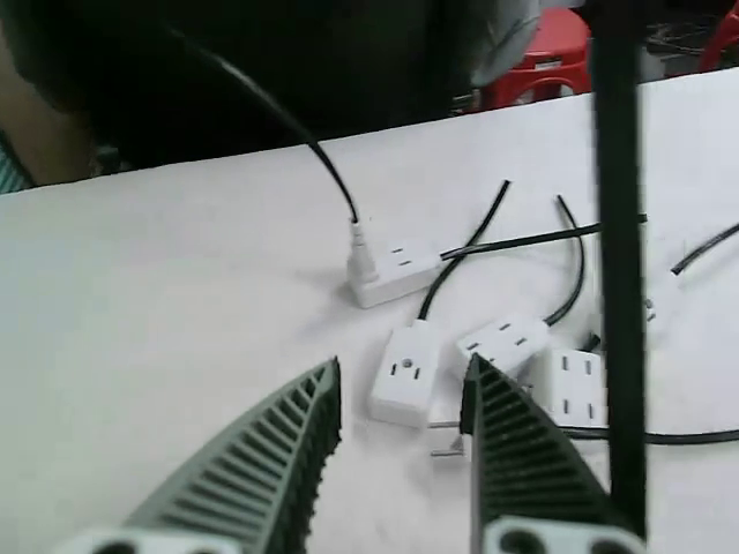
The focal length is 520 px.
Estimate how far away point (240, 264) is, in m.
0.294
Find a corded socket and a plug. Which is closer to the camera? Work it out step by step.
Corded socket: pixel (407, 266), depth ≈ 28.2 cm
Plug: pixel (401, 395), depth ≈ 23.8 cm
Comparison: 23.8 < 28.2
Closer: plug
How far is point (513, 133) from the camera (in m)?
0.349
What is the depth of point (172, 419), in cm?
24.2
